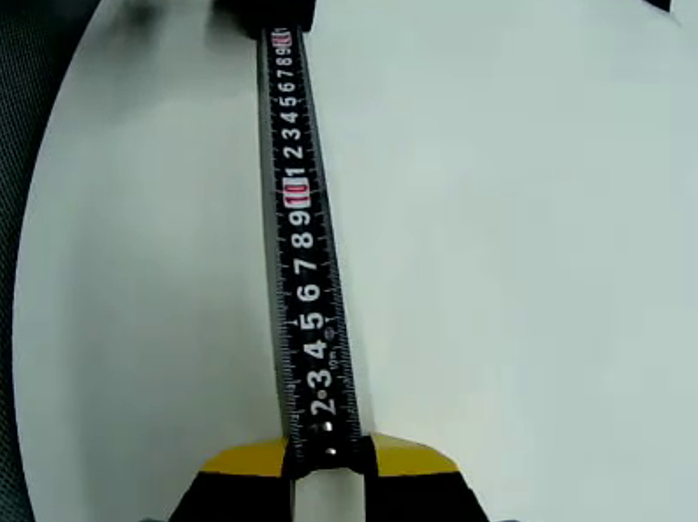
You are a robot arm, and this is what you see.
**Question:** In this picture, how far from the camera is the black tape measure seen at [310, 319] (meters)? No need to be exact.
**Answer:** 0.13 meters

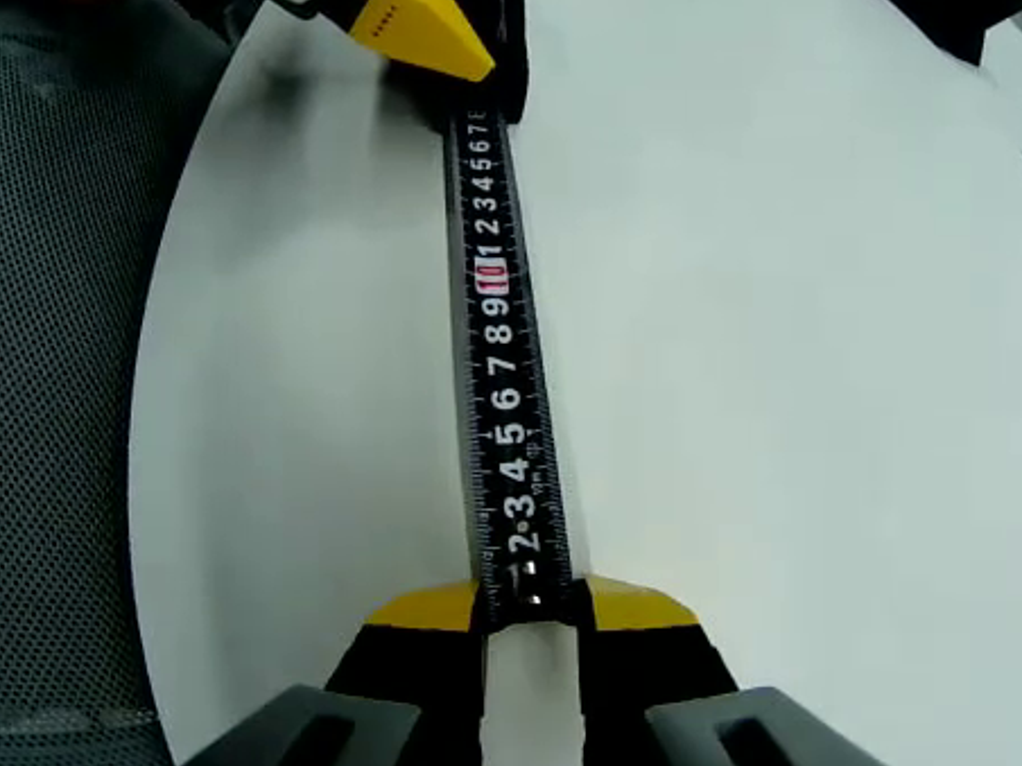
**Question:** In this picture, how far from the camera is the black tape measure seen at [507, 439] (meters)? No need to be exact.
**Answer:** 0.13 meters

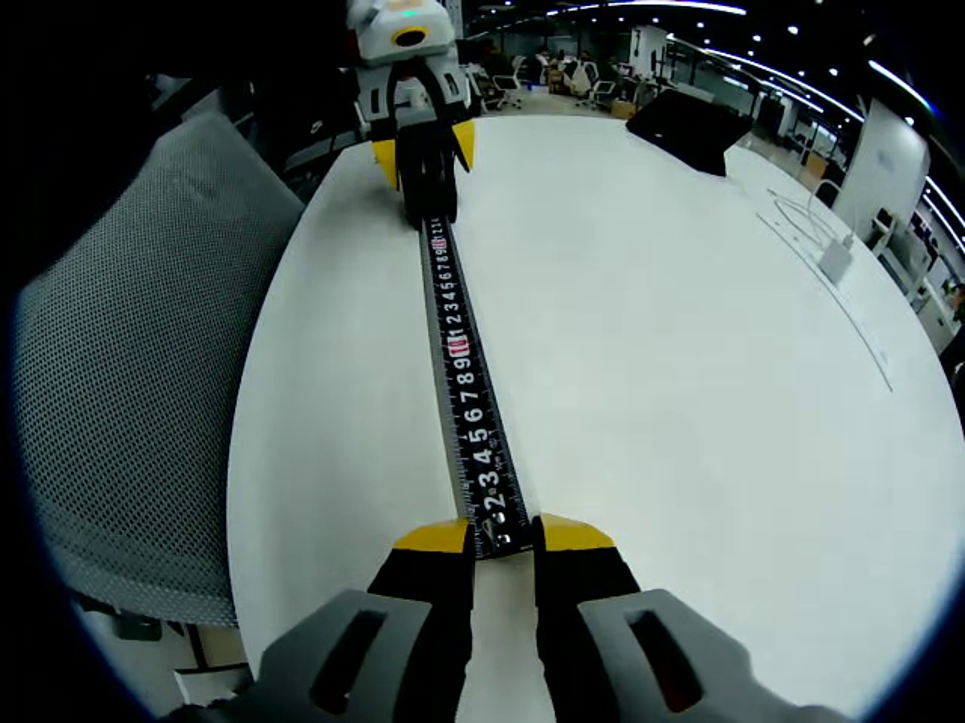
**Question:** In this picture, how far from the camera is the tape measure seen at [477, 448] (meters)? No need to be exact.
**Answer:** 0.14 meters

